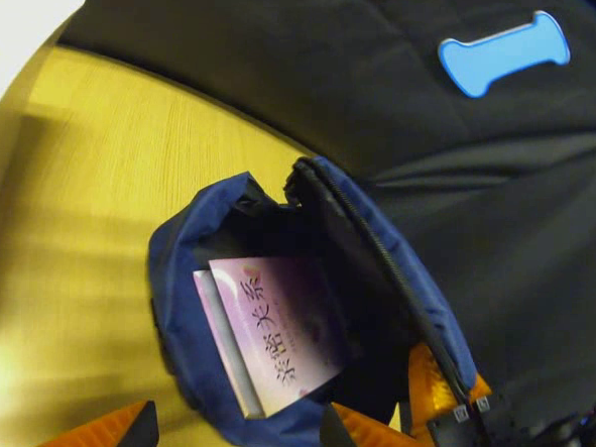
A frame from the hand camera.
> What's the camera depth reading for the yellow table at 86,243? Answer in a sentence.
From the viewpoint of this photo, the yellow table at 86,243 is 9.4 inches away.
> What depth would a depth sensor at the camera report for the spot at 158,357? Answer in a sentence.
As far as I can tell, the spot at 158,357 is 9.5 inches from the camera.
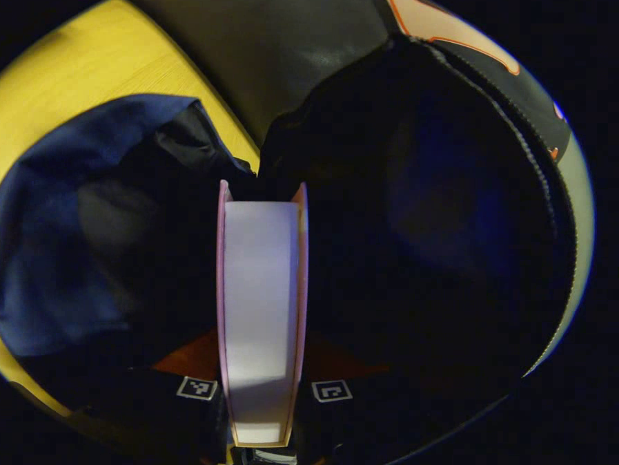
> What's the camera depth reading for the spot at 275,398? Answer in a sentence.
From the viewpoint of this photo, the spot at 275,398 is 2.8 inches away.
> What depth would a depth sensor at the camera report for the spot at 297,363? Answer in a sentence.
As far as I can tell, the spot at 297,363 is 2.9 inches from the camera.
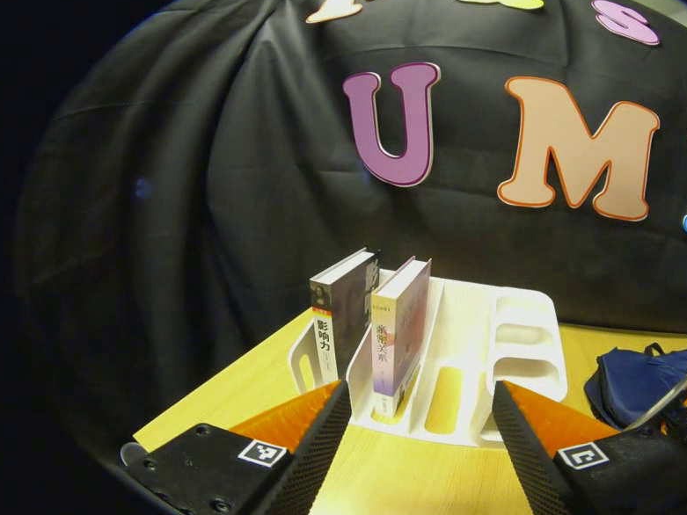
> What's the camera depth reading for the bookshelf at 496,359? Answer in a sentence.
From the viewpoint of this photo, the bookshelf at 496,359 is 10.6 inches away.
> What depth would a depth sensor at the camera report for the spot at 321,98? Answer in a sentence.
As far as I can tell, the spot at 321,98 is 21.5 inches from the camera.
